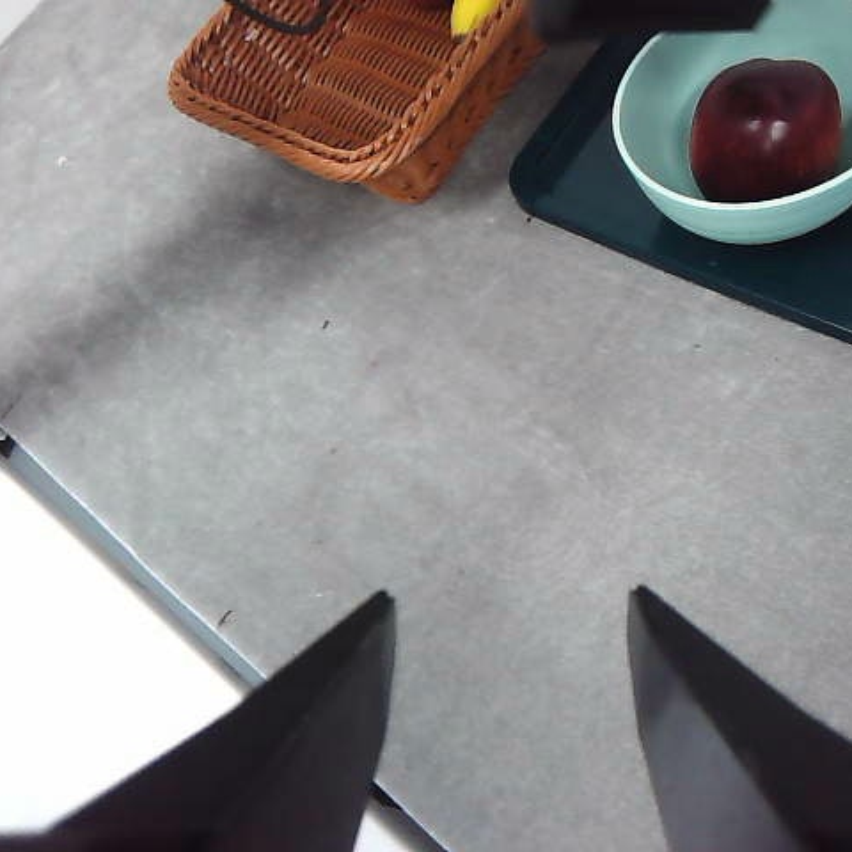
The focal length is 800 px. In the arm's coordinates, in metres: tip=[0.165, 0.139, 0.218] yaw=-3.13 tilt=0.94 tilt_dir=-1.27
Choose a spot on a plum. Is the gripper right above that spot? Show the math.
Plum: pixel (767, 128)
Where the gripper would land: (704, 764)
Gap right in the picture: about 0.059 m
Gap up in the picture: about 0.222 m
Picture right, in the arm's axes = (cos(yaw), sin(yaw)) = (cos(-3.13), sin(-3.13)) = (-1.000, -0.012)
Picture up, in the arm's axes = (-sin(yaw), cos(yaw)) = (0.012, -1.000)
Move = gap right * picture right + gap up * picture up = 0.059 * (-1.000, -0.012) + 0.222 * (0.012, -1.000) = (-0.056, -0.223) m
New position = tip + move = (0.165, 0.139) + (-0.056, -0.223) = (0.109, -0.084) m
Length of the move = sqrt((-0.056)^2 + (-0.223)^2) = 0.230 m
Lined up (within 0.02 m)? 0.230 >= 0.02, so no
